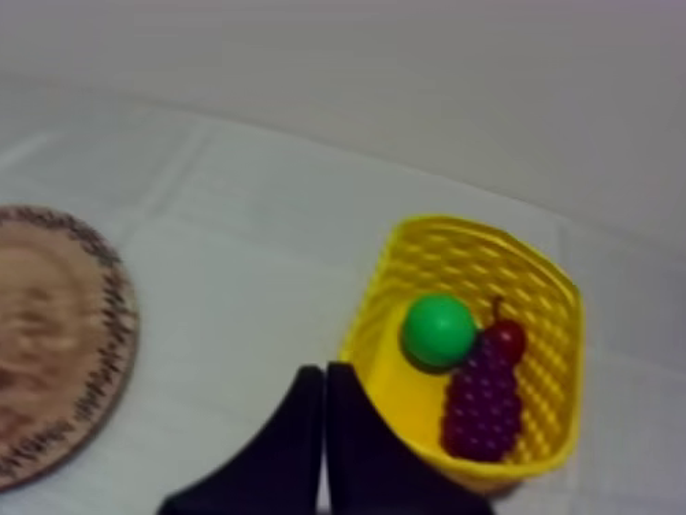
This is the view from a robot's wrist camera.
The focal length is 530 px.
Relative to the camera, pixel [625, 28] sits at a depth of 20 in.
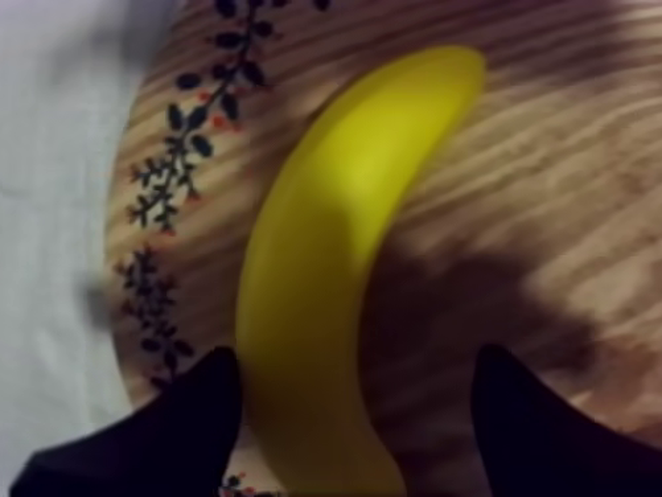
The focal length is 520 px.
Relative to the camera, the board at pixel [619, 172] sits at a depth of 5 in.
